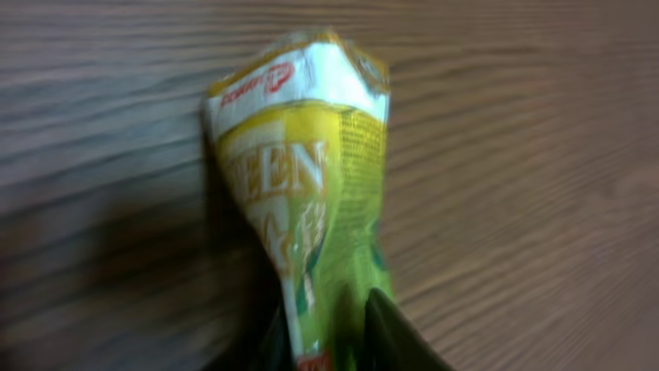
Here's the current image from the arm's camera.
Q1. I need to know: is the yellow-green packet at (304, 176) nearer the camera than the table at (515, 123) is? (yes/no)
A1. yes

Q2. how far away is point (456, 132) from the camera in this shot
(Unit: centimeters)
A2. 19.0 centimeters, roughly.

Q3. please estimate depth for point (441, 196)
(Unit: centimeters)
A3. 18.2 centimeters or so.

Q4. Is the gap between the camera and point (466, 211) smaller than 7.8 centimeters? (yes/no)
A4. no

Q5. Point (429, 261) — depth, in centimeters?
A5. 17.7 centimeters from the camera.

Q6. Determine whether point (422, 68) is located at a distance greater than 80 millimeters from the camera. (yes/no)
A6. yes

